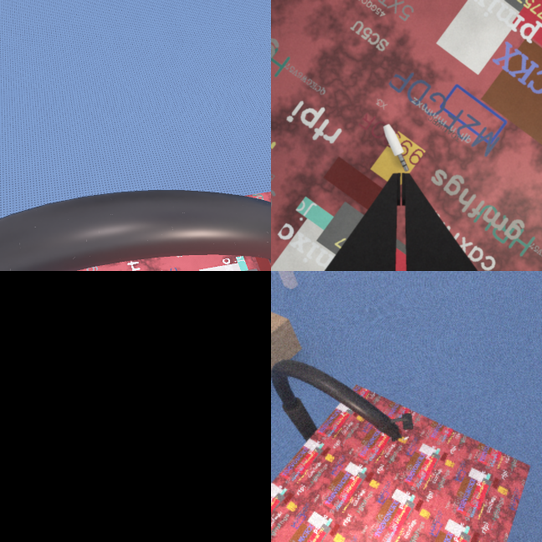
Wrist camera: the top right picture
Q1. Now find how far the plug seen at (395, 145) is from the point at (462, 61).
A1. 8.0 cm

Q2. Depth of the point at (452, 34) from the viewer?
A2. 14.7 cm

Q3. Let me know the depth of the plug seen at (395, 145).
A3. 14.0 cm

Q4. I need the actual distance from the point at (452, 34) to the point at (401, 47), not the on-screen one.
A4. 3.9 cm

Q5. Roughly how far is the point at (320, 226) from the point at (502, 225) in the actual scene?
A5. 13.7 cm

